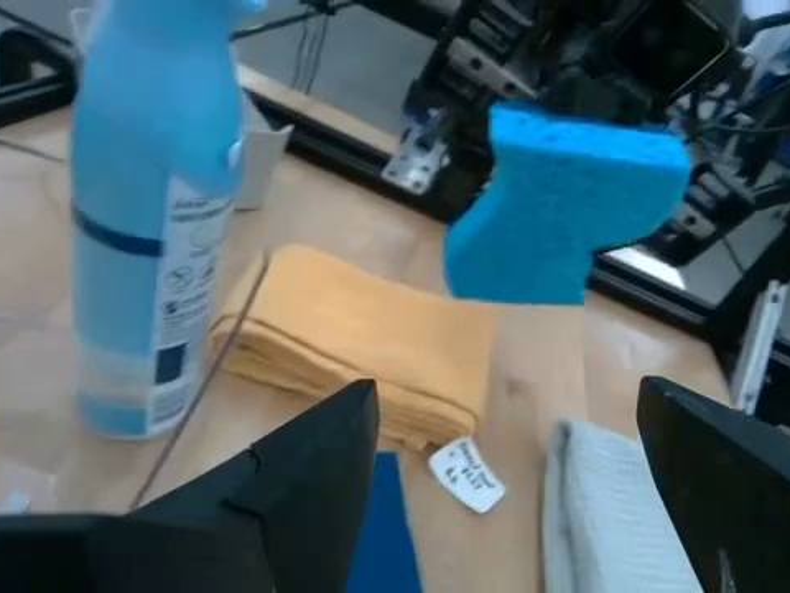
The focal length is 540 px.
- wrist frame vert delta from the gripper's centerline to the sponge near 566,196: up: 2.6cm
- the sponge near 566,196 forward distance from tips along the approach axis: 9.2cm
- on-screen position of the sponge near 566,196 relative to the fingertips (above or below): above
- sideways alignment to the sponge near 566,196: right: 2.8cm
